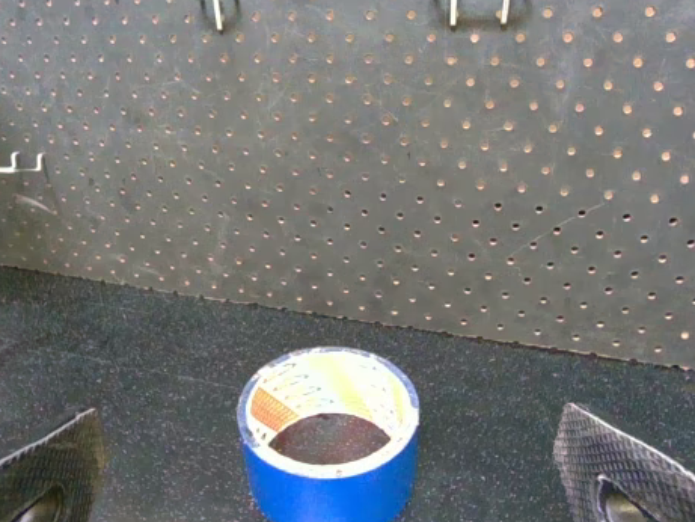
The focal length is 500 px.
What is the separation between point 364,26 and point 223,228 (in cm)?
18.8

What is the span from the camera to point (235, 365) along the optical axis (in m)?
0.354

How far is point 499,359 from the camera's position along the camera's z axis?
35.9 centimetres

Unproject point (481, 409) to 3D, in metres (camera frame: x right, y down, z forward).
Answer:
(0.085, 0.095, 0.318)

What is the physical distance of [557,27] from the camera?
0.285 metres

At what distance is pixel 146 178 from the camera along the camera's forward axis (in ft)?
1.316

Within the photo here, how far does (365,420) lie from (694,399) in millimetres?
213

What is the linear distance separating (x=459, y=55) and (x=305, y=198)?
0.472ft

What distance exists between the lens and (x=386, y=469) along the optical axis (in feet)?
0.744

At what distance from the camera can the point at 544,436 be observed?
0.299m

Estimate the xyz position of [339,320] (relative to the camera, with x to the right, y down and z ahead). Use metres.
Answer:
(-0.006, 0.048, 0.401)

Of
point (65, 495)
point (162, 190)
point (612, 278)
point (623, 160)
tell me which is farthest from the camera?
point (162, 190)

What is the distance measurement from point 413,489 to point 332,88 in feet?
0.830

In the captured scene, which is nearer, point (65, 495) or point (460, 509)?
point (65, 495)

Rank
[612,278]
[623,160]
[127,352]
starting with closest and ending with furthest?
1. [623,160]
2. [612,278]
3. [127,352]

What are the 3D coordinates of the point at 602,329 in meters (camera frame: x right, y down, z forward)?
(0.177, 0.048, 0.349)

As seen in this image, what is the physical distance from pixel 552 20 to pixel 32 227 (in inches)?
18.12

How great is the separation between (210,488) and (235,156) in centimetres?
23.0

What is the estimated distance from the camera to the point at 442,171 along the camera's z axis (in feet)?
1.100

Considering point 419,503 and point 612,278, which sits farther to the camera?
point 612,278

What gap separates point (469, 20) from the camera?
0.965ft

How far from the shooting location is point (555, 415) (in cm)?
31.2

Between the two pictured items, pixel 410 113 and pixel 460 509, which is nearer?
pixel 460 509
